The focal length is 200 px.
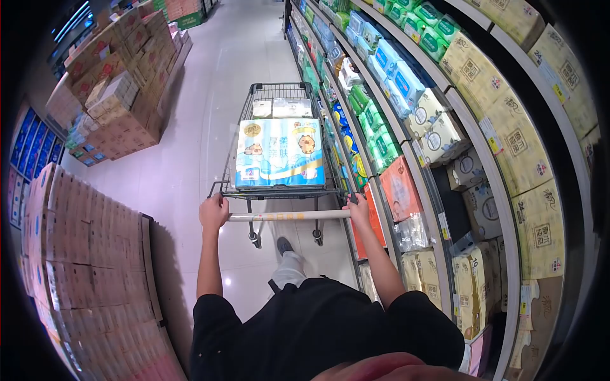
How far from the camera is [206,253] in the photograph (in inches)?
18.60

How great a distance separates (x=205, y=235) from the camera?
19.94 inches

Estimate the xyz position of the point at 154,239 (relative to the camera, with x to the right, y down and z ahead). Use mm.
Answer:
(-1280, 429, 1239)

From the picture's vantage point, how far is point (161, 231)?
51.61 inches

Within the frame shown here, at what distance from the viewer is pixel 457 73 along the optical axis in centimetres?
34.2

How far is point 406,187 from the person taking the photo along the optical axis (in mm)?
754

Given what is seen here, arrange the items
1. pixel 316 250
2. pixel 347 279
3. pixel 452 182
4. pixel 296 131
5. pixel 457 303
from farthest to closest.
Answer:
1. pixel 316 250
2. pixel 347 279
3. pixel 296 131
4. pixel 452 182
5. pixel 457 303

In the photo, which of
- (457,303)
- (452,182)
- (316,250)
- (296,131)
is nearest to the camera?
(457,303)

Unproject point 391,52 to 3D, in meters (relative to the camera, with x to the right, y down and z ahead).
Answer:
(0.336, -0.538, 0.583)

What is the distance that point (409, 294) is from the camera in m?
0.376

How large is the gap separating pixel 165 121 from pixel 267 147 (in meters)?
1.617

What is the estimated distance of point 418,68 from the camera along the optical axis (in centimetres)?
55.8

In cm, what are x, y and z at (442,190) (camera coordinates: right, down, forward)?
(50.5, 0.7, 60.4)

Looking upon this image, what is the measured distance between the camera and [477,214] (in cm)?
51.3

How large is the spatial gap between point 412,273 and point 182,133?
211.5cm

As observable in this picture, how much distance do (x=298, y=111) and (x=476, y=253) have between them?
40.22 inches

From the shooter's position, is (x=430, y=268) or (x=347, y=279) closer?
(x=430, y=268)

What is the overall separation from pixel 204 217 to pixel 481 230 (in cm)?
94.0

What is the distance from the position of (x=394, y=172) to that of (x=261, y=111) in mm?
764

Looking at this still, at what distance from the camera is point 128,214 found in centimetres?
100.4

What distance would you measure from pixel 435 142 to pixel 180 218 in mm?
1739

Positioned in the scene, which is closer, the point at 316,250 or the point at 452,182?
the point at 452,182

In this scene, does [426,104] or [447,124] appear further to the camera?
[426,104]
